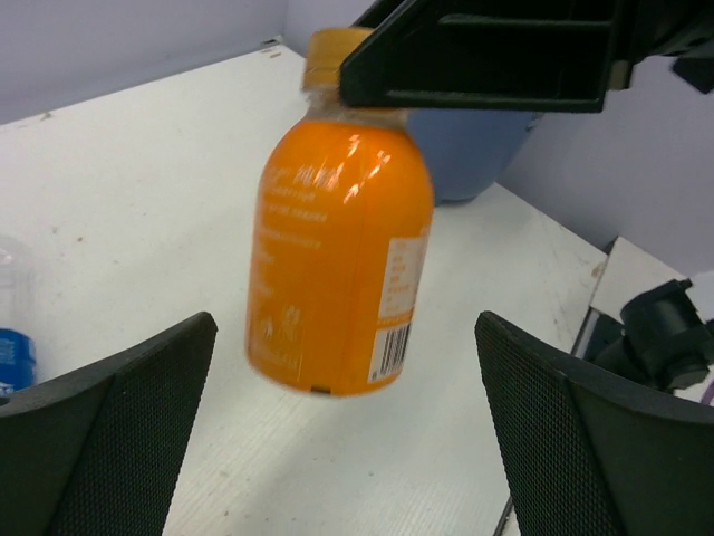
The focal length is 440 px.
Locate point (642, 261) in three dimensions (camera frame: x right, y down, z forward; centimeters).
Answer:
(43.8, -1.5, 67.9)

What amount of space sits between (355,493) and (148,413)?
12.22 inches

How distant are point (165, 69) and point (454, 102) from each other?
2.342 ft

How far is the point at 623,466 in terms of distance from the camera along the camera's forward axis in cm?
6.9

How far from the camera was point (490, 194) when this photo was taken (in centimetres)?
69.8

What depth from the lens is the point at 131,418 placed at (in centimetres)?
9.5

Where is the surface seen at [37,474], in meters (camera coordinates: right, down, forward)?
(-0.052, 0.032, 0.069)

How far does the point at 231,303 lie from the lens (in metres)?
0.450

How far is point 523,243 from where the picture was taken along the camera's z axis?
2.103 ft

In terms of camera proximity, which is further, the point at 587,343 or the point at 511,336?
the point at 587,343

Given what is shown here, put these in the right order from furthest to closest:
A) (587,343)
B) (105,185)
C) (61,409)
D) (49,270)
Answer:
1. (587,343)
2. (105,185)
3. (49,270)
4. (61,409)

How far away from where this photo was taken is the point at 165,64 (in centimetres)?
68.7

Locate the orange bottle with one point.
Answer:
[340, 268]

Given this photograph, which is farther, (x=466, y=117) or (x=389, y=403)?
(x=466, y=117)

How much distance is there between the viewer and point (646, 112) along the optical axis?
0.600 metres

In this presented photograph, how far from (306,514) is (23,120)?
564 mm

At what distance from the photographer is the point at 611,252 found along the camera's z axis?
2.209 feet

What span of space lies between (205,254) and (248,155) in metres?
0.186
